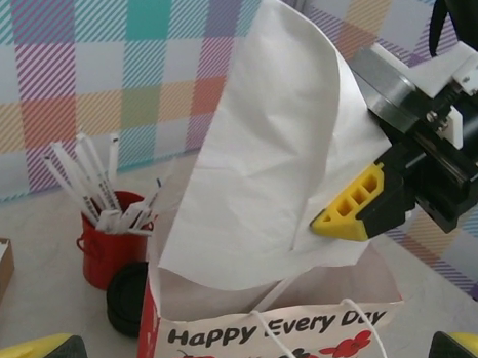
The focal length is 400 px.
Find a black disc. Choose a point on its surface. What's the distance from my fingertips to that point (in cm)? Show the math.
Where the fingertips would meet: at (258, 354), depth: about 9.3 cm
Black disc: at (127, 302), depth: about 53.5 cm
Ahead = object depth - fingertip depth = 53.5 - 9.3 = 44.2 cm
Right of the fingertips: about -17.0 cm
Down from the fingertips: about 9.7 cm
Straight-line distance = sqrt(ahead^2 + right^2 + down^2) = sqrt(44.2^2 + (-17.0)^2 + 9.7^2) = 48.3 cm
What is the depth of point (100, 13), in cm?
62.6
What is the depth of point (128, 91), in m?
0.749
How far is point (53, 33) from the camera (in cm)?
59.4
